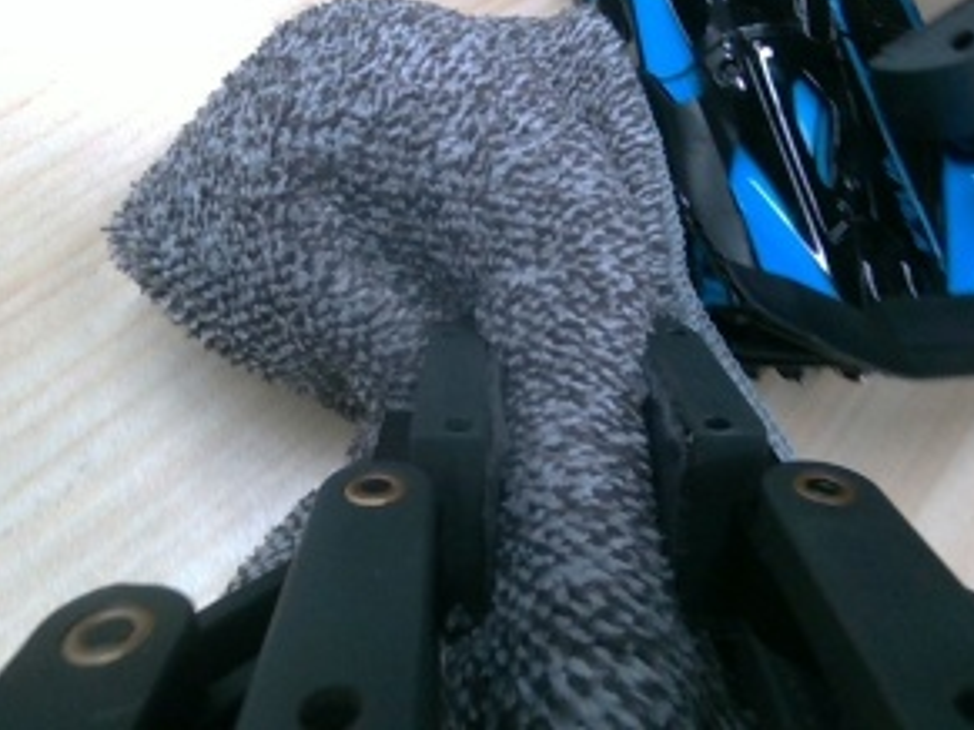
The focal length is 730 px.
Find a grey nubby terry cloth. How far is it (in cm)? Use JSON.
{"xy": [450, 246], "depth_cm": 8.7}
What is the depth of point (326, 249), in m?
0.090
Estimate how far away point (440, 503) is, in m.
0.070
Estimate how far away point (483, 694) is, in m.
0.067
